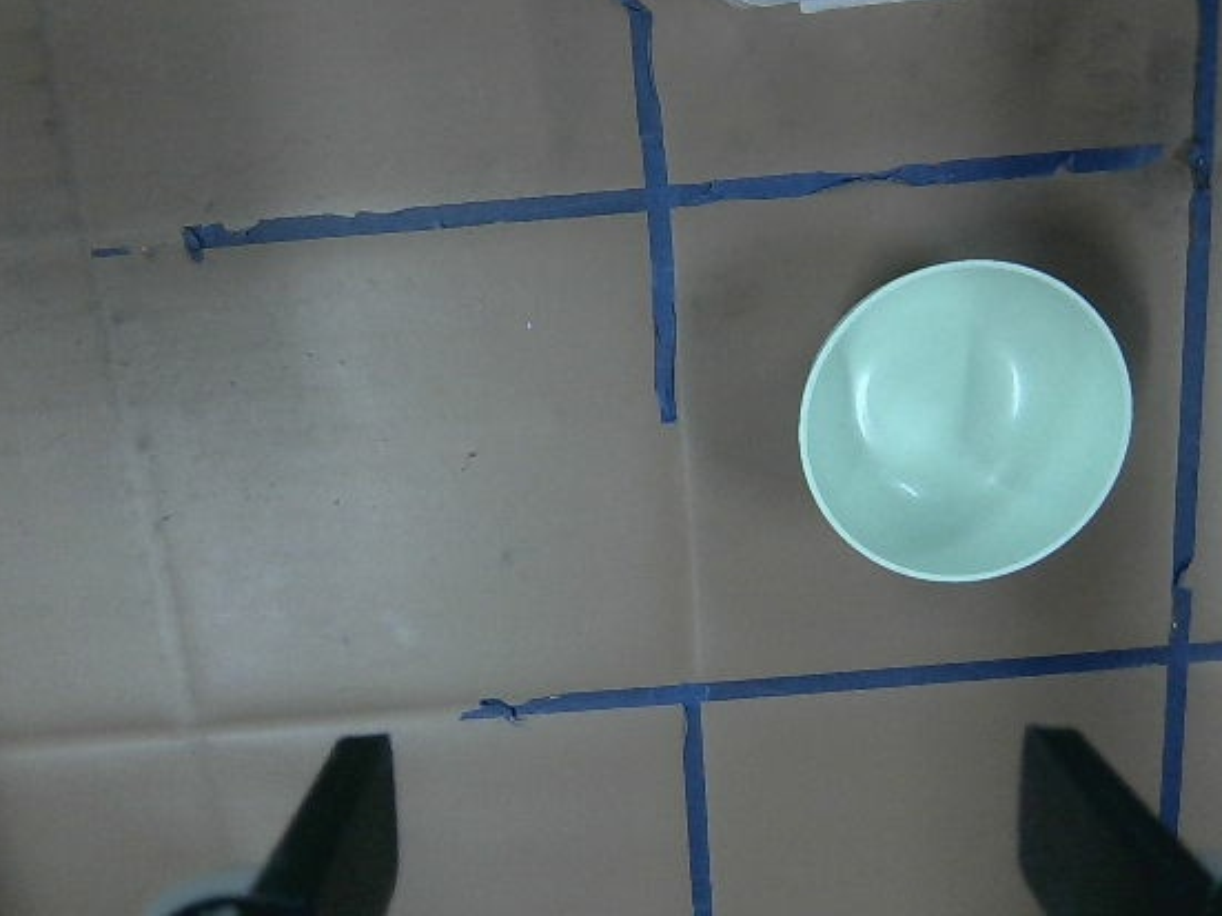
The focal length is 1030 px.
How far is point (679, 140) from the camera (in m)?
0.44
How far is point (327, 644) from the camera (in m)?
0.49
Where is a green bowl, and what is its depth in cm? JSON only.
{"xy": [968, 400], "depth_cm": 46.0}
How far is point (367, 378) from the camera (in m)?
0.46
